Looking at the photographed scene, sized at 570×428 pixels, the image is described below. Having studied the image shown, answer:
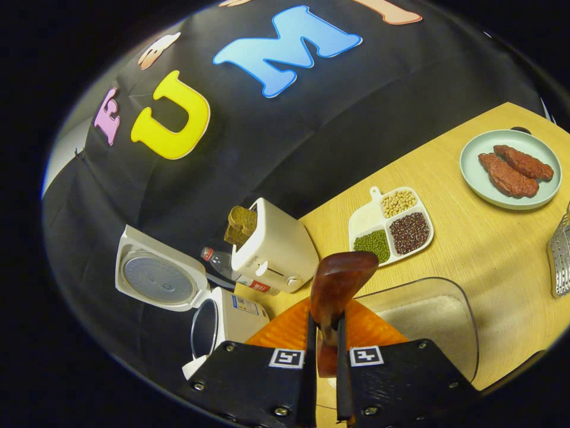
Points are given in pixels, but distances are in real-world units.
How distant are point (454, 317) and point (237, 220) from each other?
422 mm

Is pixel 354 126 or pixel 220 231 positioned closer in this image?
pixel 354 126

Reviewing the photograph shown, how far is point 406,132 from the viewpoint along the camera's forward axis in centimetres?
42.1

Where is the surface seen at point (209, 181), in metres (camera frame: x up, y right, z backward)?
(0.128, -0.266, -0.625)

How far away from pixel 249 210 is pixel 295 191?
0.22 metres

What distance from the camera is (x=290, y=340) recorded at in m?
0.08

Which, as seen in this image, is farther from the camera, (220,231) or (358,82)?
(220,231)

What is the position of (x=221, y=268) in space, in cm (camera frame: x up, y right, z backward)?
(-13.3, -14.7, -39.5)

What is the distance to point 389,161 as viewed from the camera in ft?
1.62

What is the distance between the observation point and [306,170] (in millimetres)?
569

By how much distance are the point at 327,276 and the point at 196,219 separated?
754 millimetres

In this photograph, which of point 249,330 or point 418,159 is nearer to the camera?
point 249,330

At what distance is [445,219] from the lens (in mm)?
228

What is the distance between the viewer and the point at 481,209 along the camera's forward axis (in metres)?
0.17

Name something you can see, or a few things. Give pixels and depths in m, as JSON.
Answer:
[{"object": "spoon", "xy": [331, 286], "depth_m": 0.077}, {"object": "rice tub", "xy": [435, 312], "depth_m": 0.154}]

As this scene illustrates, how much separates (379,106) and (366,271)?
0.53 meters

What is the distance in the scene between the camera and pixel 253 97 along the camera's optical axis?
1.464 feet

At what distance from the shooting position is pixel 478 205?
180 millimetres
